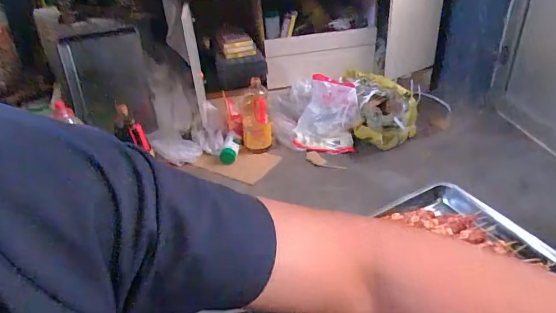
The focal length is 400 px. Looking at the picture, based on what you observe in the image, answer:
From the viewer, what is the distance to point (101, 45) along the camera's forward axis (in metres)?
1.485

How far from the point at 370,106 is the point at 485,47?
1.940 feet

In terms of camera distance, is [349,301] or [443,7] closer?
[349,301]

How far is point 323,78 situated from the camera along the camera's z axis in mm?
1554

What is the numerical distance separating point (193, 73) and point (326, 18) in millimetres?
545

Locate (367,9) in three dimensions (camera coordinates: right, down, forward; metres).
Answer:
(0.338, -0.553, 1.508)

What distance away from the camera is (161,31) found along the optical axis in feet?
4.702

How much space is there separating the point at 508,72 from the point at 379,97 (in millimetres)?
555

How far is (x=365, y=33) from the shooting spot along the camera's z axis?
5.069 feet

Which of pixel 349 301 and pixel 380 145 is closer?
pixel 349 301

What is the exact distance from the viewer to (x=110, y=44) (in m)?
1.481

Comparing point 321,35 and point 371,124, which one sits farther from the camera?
point 321,35

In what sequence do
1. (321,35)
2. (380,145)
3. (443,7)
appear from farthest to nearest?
(443,7) → (321,35) → (380,145)

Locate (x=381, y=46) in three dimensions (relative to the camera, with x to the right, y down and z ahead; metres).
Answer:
(0.401, -0.428, 1.559)

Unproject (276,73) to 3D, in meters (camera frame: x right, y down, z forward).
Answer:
(-0.008, -0.331, 1.595)

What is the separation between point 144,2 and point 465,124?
118.8cm

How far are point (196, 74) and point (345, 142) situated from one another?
60.6 centimetres

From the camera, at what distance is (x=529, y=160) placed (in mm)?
1214

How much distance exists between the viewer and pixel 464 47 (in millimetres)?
1692

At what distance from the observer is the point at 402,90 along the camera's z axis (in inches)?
56.19

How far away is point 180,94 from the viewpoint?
5.109ft

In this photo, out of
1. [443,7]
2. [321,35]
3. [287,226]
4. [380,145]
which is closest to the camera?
[287,226]

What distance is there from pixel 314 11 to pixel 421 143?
0.626 metres
